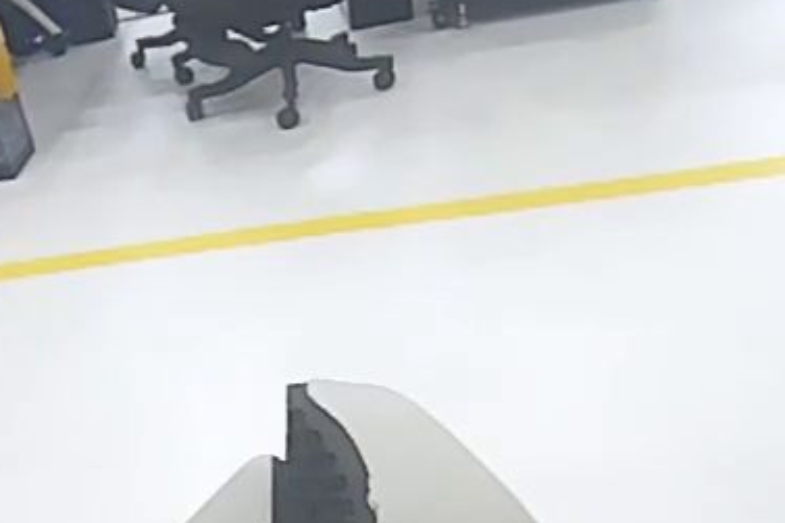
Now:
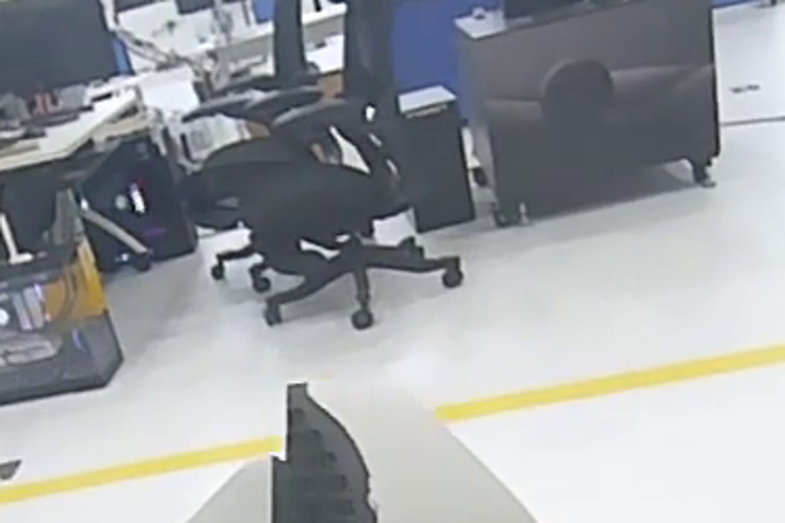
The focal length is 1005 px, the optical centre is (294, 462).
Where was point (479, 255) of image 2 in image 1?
[414, 56]
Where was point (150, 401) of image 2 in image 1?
[63, 195]
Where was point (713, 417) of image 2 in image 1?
[636, 238]
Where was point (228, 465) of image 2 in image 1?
[142, 264]
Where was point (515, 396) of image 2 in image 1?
[441, 207]
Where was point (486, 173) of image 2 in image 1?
out of view
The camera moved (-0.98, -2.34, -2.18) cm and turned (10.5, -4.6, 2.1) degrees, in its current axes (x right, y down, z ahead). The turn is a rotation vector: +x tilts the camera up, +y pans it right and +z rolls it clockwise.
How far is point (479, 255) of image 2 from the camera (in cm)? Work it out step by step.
In image 1: (414, 56)
Lens distortion: small
Corrected for the turn = (414, 56) rotated by (-10.5, 4.6, -2.1) degrees = (477, 249)
Parallax in y = 249 - 255 = -6 px, too small to triangulate
Depth ≈ 320.5 cm
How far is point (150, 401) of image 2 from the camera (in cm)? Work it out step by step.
In image 1: (63, 195)
Lens distortion: small
Corrected for the turn = (63, 195) rotated by (-10.5, 4.6, -2.1) degrees = (146, 394)
Parallax in y = 394 - 401 = -7 px, too small to triangulate
Depth ≈ 289.8 cm
